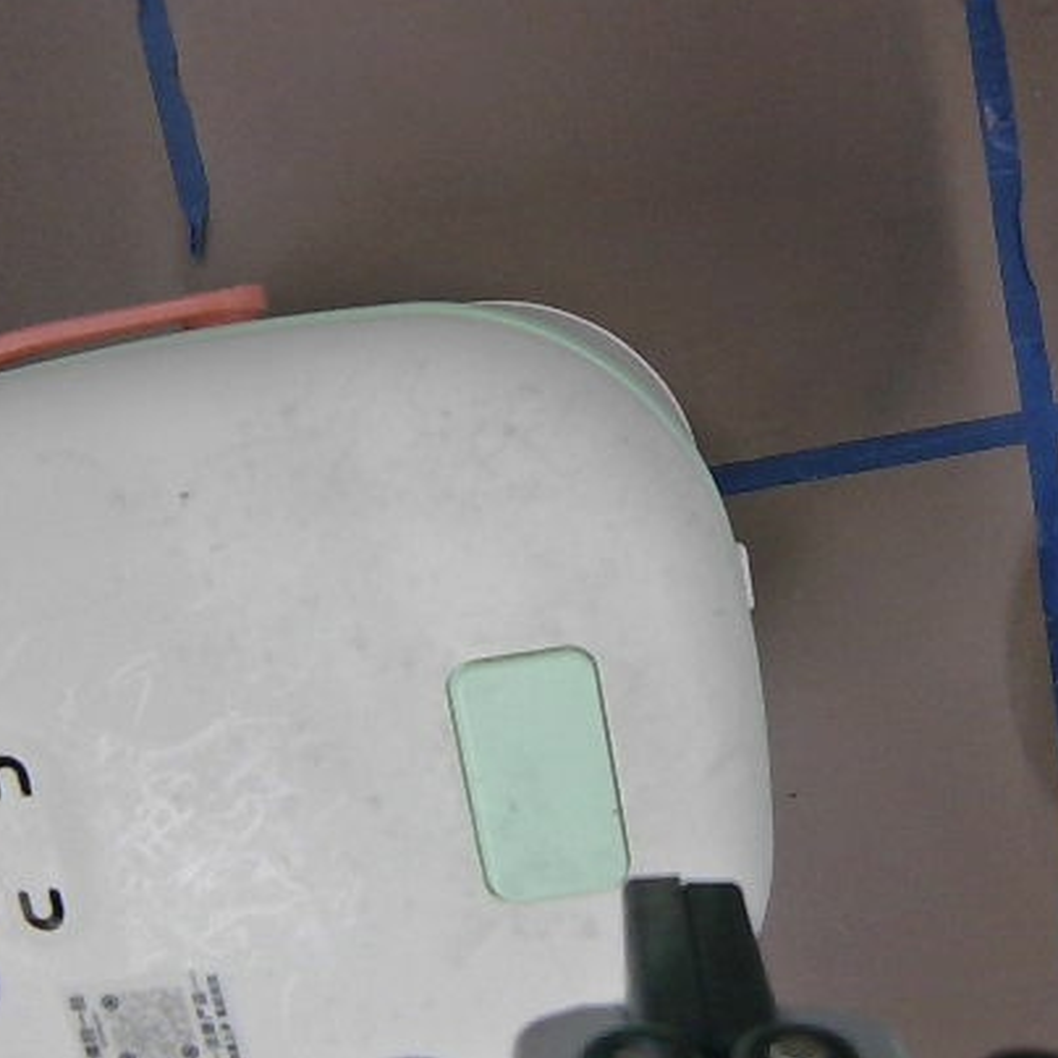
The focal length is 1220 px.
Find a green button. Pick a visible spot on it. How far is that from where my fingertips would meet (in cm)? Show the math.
Where the fingertips would meet: at (681, 954), depth ~ 16.0 cm
Green button: at (530, 726), depth ~ 20.9 cm
Forward = object depth - fingertip depth = 20.9 - 16.0 = 4.9 cm
Right of the fingertips ~ -2.2 cm
Down from the fingertips ~ -2.1 cm
Distance = sqrt(forward**2 + right**2 + down**2) = sqrt(4.9**2 + (-2.2)**2 + (-2.1)**2) = 5.8 cm
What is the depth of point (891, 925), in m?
0.415
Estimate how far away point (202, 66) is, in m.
0.373
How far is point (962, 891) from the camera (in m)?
0.411
